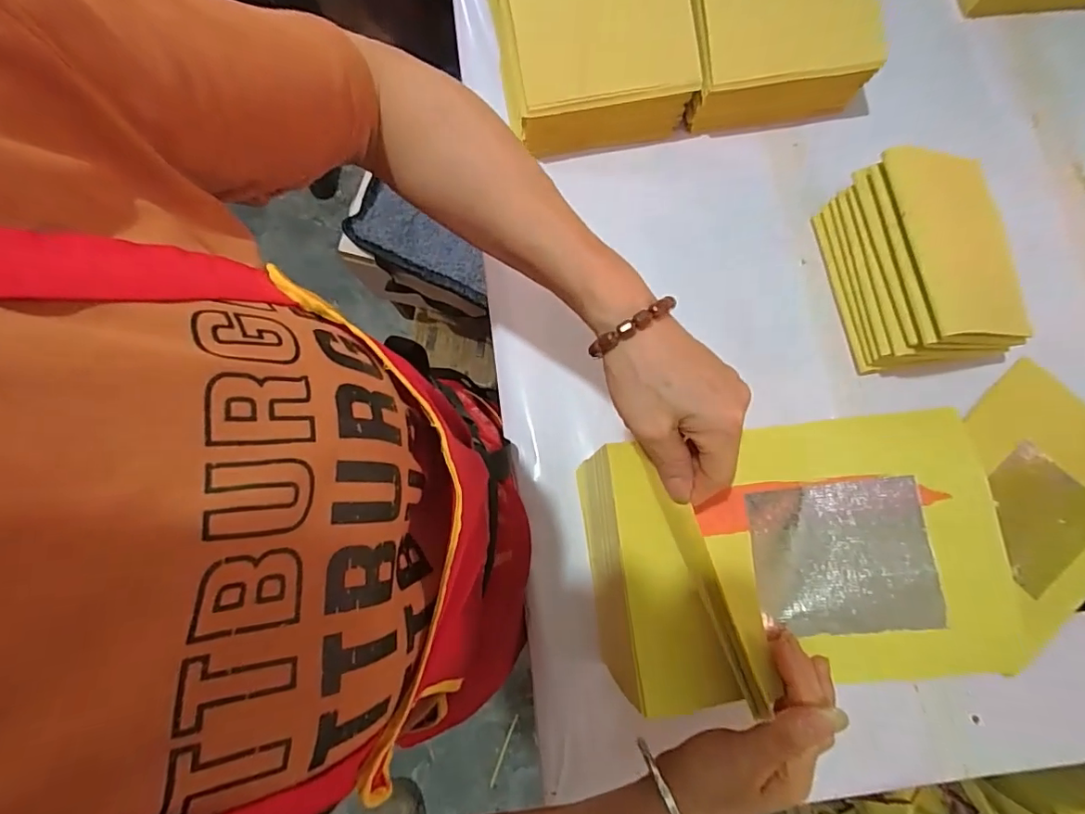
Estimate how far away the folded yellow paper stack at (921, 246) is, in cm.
44.5
